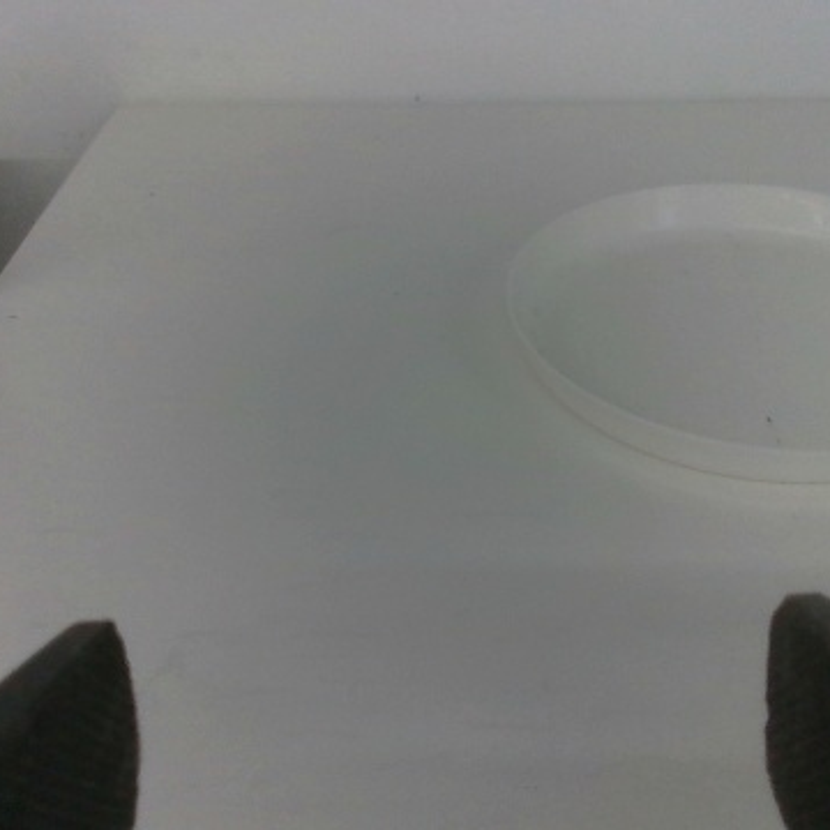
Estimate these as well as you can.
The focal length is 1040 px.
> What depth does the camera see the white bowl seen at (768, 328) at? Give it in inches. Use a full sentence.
Seen from the camera, the white bowl seen at (768, 328) lies at a depth of 15.7 inches.
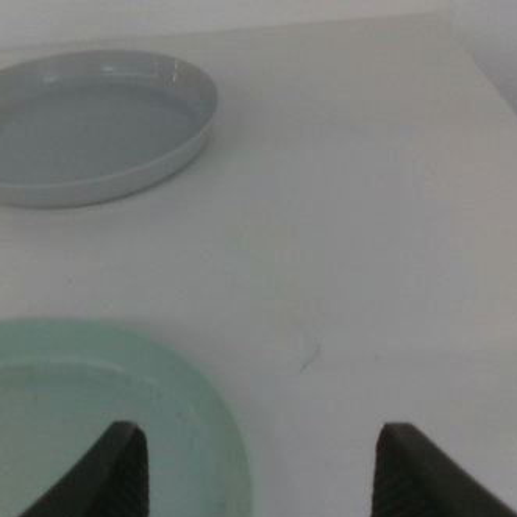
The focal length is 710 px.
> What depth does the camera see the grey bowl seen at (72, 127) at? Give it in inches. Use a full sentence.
Seen from the camera, the grey bowl seen at (72, 127) lies at a depth of 18.7 inches.
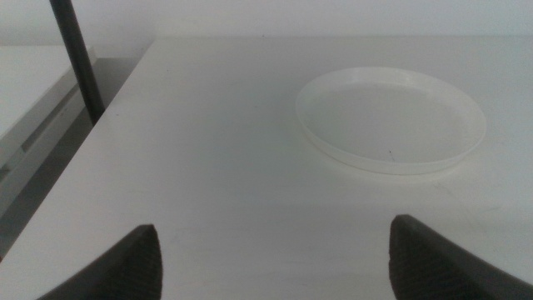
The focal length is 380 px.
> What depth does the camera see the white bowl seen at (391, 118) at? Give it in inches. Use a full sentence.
Seen from the camera, the white bowl seen at (391, 118) lies at a depth of 15.7 inches.
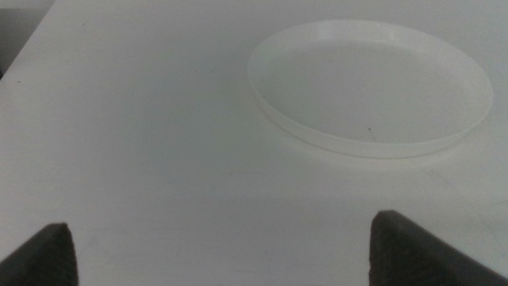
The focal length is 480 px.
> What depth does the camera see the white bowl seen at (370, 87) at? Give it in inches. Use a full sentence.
Seen from the camera, the white bowl seen at (370, 87) lies at a depth of 15.7 inches.
